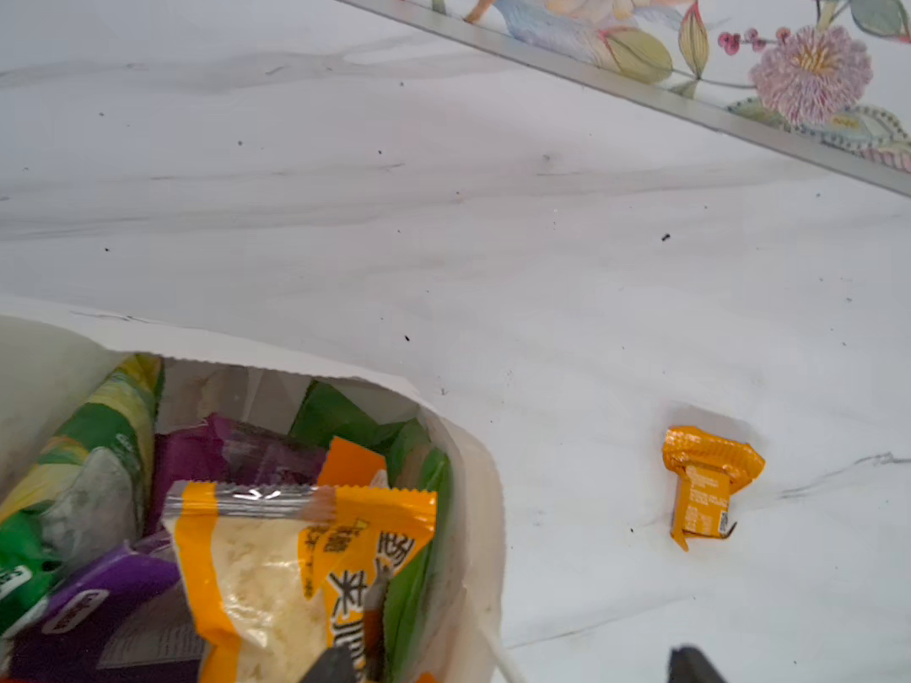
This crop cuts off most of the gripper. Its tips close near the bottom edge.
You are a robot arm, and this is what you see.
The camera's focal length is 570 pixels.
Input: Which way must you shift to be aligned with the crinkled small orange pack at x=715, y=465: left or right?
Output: right
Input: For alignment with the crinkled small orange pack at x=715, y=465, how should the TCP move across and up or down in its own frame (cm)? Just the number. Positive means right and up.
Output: (14.8, -15.1)
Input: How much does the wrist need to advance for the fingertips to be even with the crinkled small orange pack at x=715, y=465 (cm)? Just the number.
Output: 25.4
